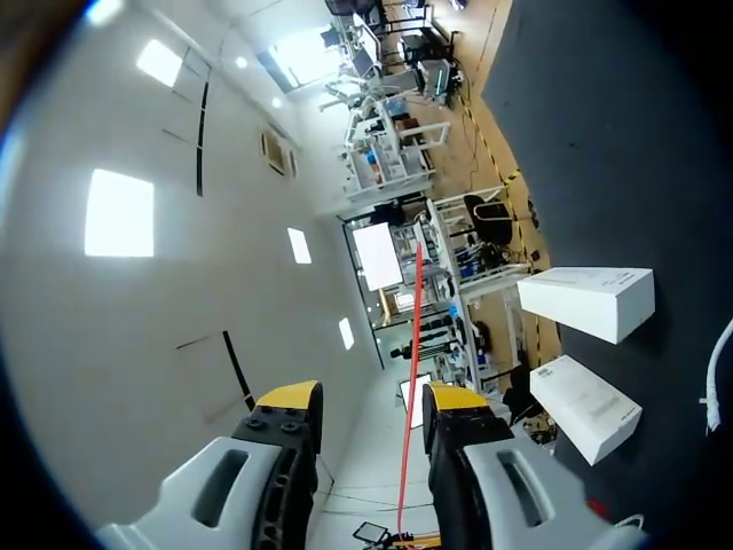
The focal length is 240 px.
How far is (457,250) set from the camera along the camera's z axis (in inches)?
119.55

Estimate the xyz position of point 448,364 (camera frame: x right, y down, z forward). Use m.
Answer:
(1.548, 1.725, 4.565)

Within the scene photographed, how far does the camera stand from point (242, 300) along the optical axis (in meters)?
2.110

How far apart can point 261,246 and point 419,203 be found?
3883 millimetres

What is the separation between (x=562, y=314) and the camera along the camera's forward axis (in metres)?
0.284

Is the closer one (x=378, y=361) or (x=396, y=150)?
(x=396, y=150)

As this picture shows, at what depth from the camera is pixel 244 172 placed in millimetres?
2526

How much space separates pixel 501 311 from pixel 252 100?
4.913 m

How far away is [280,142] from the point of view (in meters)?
3.712

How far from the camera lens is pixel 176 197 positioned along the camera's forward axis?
55.82 inches

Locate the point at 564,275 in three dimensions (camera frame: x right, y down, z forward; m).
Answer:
(0.336, -0.009, 0.326)

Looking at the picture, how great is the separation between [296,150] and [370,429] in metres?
5.604

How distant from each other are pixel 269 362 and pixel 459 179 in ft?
10.660

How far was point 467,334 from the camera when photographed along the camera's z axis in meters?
1.840

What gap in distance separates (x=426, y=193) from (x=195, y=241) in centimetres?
483.3

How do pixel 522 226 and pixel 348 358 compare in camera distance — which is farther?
pixel 348 358

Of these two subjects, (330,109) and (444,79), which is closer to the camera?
(444,79)

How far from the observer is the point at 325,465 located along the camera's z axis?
2.410 m

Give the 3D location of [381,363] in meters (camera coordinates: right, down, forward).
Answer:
(0.251, 2.247, 6.265)

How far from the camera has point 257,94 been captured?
9.661ft

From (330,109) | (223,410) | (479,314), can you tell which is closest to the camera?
(223,410)

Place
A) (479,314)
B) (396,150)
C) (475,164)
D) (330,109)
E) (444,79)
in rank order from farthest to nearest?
(330,109), (479,314), (396,150), (475,164), (444,79)

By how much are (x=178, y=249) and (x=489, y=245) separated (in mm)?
3086
